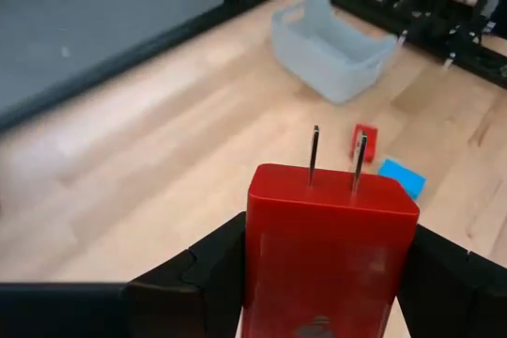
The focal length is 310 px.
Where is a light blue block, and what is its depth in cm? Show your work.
Location: (414, 187)
Edges: (383, 165), (421, 190)
Size in the image = sqrt((421 - 383)^2 + (190 - 165)^2) = 45 px
True size ≈ 6.1 cm
Distance from the camera = focal length * true size / size in the image = 310 * 6.1 / 45 = 42.0 cm
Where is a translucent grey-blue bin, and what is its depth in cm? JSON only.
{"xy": [327, 41], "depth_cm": 61.8}
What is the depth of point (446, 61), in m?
0.603
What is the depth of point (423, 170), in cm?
46.2
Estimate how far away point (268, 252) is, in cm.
8.0
